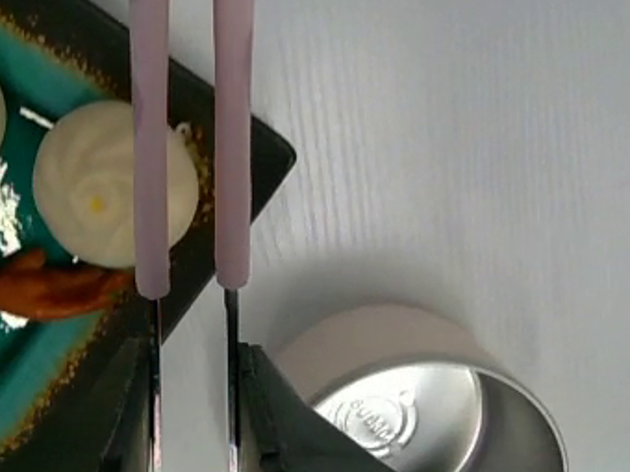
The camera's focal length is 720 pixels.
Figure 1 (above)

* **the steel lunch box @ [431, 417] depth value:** 32.9 centimetres
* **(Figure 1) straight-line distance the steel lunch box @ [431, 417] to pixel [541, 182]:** 11.2 centimetres
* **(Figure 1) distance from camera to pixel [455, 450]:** 33.3 centimetres
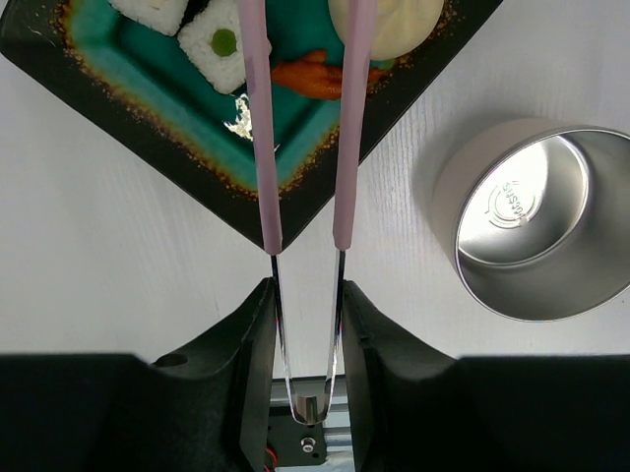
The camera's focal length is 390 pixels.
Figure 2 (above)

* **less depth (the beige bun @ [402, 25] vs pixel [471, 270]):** the beige bun @ [402, 25]
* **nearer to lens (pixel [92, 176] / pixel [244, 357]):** pixel [244, 357]
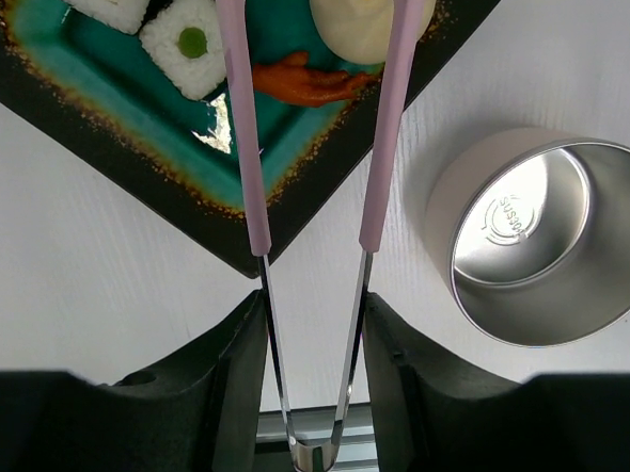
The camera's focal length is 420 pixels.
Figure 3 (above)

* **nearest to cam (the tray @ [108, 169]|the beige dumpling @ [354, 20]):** the beige dumpling
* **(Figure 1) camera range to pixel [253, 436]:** 10.4 centimetres
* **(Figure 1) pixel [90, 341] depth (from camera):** 27.6 centimetres
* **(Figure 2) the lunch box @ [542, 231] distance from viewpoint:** 27.1 centimetres
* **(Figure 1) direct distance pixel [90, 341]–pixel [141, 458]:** 18.6 centimetres
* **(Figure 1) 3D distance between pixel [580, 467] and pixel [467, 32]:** 21.0 centimetres
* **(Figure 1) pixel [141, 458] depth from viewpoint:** 10.1 centimetres
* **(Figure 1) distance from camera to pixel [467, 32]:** 29.1 centimetres
